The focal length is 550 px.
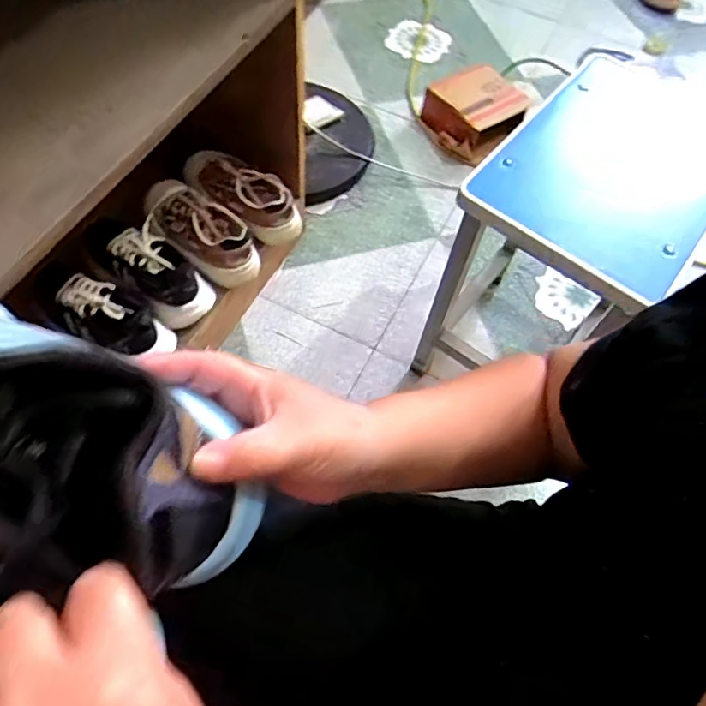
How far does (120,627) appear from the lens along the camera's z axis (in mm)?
178

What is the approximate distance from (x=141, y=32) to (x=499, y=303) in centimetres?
73.0

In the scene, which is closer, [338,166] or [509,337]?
[509,337]

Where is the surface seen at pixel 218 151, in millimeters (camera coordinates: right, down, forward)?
(-237, -354, 968)

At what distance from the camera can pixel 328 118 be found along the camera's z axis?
47.42 inches

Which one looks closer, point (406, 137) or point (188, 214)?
point (188, 214)

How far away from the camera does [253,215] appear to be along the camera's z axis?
927mm

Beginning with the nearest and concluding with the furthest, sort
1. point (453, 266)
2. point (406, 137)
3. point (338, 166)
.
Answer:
point (453, 266) → point (338, 166) → point (406, 137)

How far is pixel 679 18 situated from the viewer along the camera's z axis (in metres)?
1.59

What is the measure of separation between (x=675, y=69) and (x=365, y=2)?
2.847 ft

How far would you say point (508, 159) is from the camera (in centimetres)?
61.7

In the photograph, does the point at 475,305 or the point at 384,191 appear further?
the point at 384,191

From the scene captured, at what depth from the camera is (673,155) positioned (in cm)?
145.0

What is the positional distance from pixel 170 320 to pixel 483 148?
0.78 metres

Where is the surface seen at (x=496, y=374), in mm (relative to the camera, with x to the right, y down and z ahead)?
(106, 16, 408)

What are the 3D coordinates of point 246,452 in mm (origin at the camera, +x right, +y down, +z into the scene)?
(-49, 46, 253)

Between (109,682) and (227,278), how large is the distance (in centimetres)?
77.0

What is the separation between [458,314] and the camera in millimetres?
1004

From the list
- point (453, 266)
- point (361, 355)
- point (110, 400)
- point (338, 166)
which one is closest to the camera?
point (110, 400)

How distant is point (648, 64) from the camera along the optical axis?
1.50m

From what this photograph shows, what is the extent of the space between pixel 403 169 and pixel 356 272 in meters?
0.34

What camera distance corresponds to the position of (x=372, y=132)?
4.155 feet
